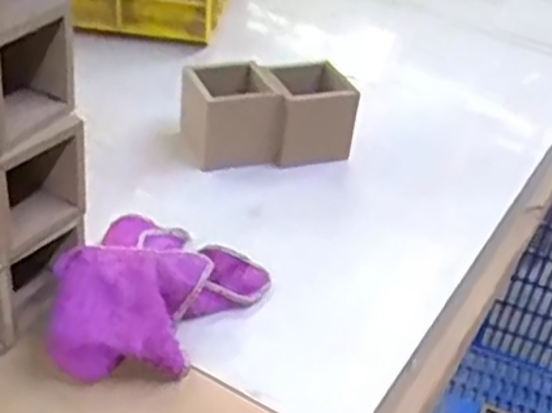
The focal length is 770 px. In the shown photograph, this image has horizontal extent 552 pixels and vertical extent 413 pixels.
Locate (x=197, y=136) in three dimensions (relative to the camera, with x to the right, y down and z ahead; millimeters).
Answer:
(-60, -54, 591)

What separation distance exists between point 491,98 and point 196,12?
45.6 cm

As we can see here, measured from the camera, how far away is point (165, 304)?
425mm

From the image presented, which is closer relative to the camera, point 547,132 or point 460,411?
point 547,132

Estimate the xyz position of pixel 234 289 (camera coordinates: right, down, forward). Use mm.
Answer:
(-27, 53, 490)

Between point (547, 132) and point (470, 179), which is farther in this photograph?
point (470, 179)

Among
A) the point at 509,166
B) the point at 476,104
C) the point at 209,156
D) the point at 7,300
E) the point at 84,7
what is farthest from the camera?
the point at 509,166

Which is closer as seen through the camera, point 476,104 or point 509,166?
point 476,104

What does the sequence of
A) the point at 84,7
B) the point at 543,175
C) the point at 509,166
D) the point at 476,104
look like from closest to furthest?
the point at 543,175 < the point at 84,7 < the point at 476,104 < the point at 509,166

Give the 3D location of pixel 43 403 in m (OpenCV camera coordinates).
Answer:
(-0.123, 0.105, 0.404)

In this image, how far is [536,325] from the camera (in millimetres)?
1387

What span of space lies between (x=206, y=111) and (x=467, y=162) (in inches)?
28.63

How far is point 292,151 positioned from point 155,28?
0.240 metres

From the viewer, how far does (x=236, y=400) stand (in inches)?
16.33

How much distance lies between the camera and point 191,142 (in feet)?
1.972

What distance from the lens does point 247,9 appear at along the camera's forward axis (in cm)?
109.7

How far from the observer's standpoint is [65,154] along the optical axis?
0.420 meters

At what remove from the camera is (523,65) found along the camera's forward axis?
36.77 inches

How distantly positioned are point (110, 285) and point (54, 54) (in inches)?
4.94

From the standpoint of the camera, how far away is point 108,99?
764 mm

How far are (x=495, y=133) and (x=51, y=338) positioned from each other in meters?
0.858

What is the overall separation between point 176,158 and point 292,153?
0.098m

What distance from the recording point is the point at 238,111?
22.60 inches
